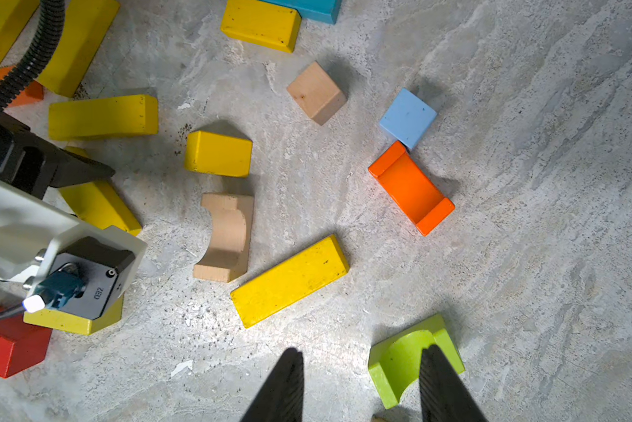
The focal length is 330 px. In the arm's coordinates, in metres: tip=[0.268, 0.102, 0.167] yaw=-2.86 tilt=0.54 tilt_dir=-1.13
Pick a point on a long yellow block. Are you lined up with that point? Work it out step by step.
Long yellow block: pixel (311, 269)
Where the gripper would land: (373, 261)
Offset right in the image ~ -0.046 m
Offset up in the image ~ -0.004 m
Image right, in the arm's axes = (cos(yaw), sin(yaw)) = (cos(-2.86), sin(-2.86)) = (-0.961, -0.278)
Image up, in the arm's axes = (-sin(yaw), cos(yaw)) = (0.278, -0.961)
Move = offset right * image right + offset up * image up = -0.046 * (-0.961, -0.278) + (-0.004) * (0.278, -0.961) = (0.043, 0.017) m
New position = tip + move = (0.268, 0.102) + (0.043, 0.017) = (0.311, 0.119) m
Distance to move = sqrt(0.043**2 + 0.017**2) = 0.046 m
Lined up (within 0.02 m)? 0.046 >= 0.02, so no
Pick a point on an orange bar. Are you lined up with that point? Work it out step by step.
Orange bar: pixel (415, 194)
Where the gripper would land: (373, 261)
Offset right in the image ~ 0.033 m
Offset up in the image ~ 0.049 m
Image right, in the arm's axes = (cos(yaw), sin(yaw)) = (cos(-2.86), sin(-2.86)) = (-0.961, -0.278)
Image up, in the arm's axes = (-sin(yaw), cos(yaw)) = (0.278, -0.961)
Move = offset right * image right + offset up * image up = 0.033 * (-0.961, -0.278) + 0.049 * (0.278, -0.961) = (-0.018, -0.056) m
New position = tip + move = (0.268, 0.102) + (-0.018, -0.056) = (0.250, 0.046) m
Distance to move = sqrt((-0.018)**2 + (-0.056)**2) = 0.059 m
Lined up (within 0.02 m)? 0.059 >= 0.02, so no
